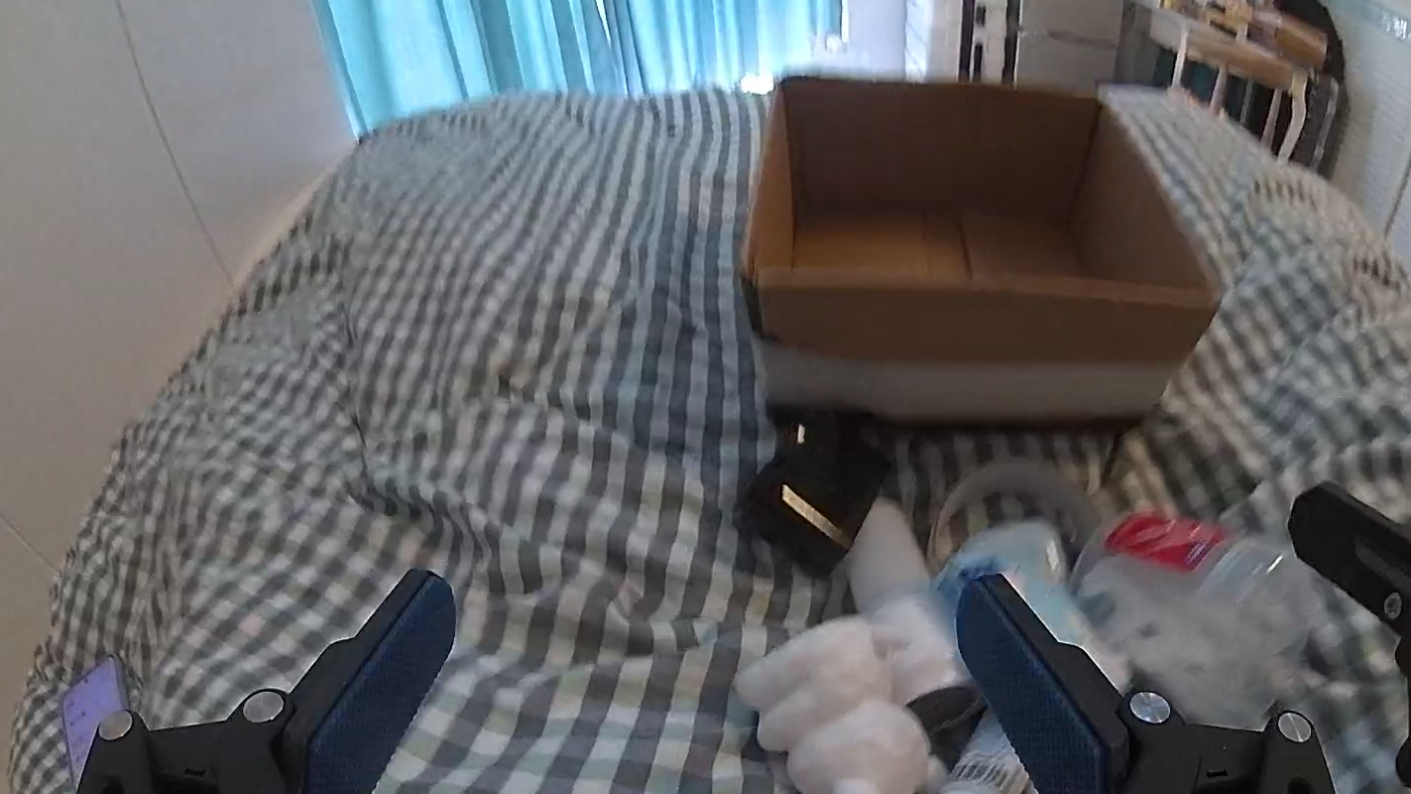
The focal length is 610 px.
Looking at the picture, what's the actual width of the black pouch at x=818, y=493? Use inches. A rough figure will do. 2 inches wide.
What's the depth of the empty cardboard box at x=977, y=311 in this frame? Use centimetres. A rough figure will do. Somewhere near 22 centimetres.
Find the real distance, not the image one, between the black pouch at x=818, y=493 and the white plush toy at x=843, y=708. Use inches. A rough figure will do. It's about 4 inches.
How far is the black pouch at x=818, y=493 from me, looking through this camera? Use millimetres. It's 245 millimetres away.
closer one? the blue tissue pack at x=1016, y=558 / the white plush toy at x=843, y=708 The white plush toy is nearer.
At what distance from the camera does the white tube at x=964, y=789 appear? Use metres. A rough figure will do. It's roughly 0.13 metres from the lens.
